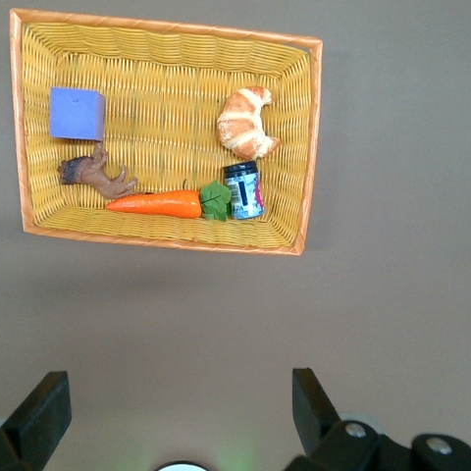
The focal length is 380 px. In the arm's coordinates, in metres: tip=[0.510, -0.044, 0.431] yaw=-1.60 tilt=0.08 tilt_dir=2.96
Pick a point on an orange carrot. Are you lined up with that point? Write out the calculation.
Orange carrot: pixel (180, 203)
Spot straight below the gripper: (200, 223)
Error right in the picture ≈ -0.029 m
Error up in the picture ≈ 0.030 m
Picture right, in the arm's axes = (cos(yaw), sin(yaw)) = (cos(-1.60), sin(-1.60)) = (-0.029, -1.000)
Picture up, in the arm's axes = (-sin(yaw), cos(yaw)) = (1.000, -0.029)
Move = error right × picture right + error up × picture up = -0.029 × (-0.029, -1.000) + 0.030 × (1.000, -0.029) = (0.031, 0.028) m
New position = tip + move = (0.510, -0.044) + (0.031, 0.028) = (0.541, -0.016) m
Distance to move = √(0.031² + 0.028²) = 0.042 m
Lined up (within 0.02 m)? 0.042 ≥ 0.02, so no
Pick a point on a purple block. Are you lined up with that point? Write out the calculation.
Purple block: pixel (78, 110)
Spot straight below the gripper: (200, 223)
Error right in the picture ≈ -0.155 m
Error up in the picture ≈ 0.156 m
Picture right, in the arm's axes = (cos(yaw), sin(yaw)) = (cos(-1.60), sin(-1.60)) = (-0.029, -1.000)
Picture up, in the arm's axes = (-sin(yaw), cos(yaw)) = (1.000, -0.029)
Move = error right × picture right + error up × picture up = -0.155 × (-0.029, -1.000) + 0.156 × (1.000, -0.029) = (0.160, 0.150) m
New position = tip + move = (0.510, -0.044) + (0.160, 0.150) = (0.670, 0.106) m
Distance to move = √(0.160² + 0.150²) = 0.219 m
Lined up (within 0.02 m)? 0.219 ≥ 0.02, so no
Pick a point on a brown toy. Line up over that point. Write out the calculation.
Brown toy: pixel (85, 171)
Spot straight below the gripper: (200, 223)
Error right in the picture ≈ -0.160 m
Error up in the picture ≈ 0.077 m
Picture right, in the arm's axes = (cos(yaw), sin(yaw)) = (cos(-1.60), sin(-1.60)) = (-0.029, -1.000)
Picture up, in the arm's axes = (-sin(yaw), cos(yaw)) = (1.000, -0.029)
Move = error right × picture right + error up × picture up = -0.160 × (-0.029, -1.000) + 0.077 × (1.000, -0.029) = (0.082, 0.158) m
New position = tip + move = (0.510, -0.044) + (0.082, 0.158) = (0.592, 0.114) m
Distance to move = √(0.082² + 0.158²) = 0.178 m
Lined up before moving (within 0.02 m)? 0.178 ≥ 0.02, so no
